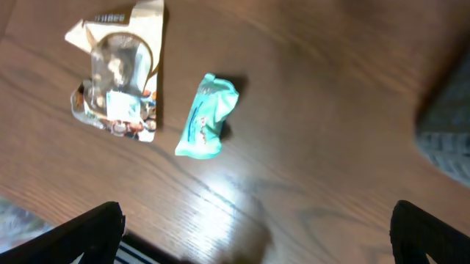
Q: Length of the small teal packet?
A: 121 millimetres
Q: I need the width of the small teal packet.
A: 50 millimetres
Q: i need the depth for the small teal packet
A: 318 millimetres
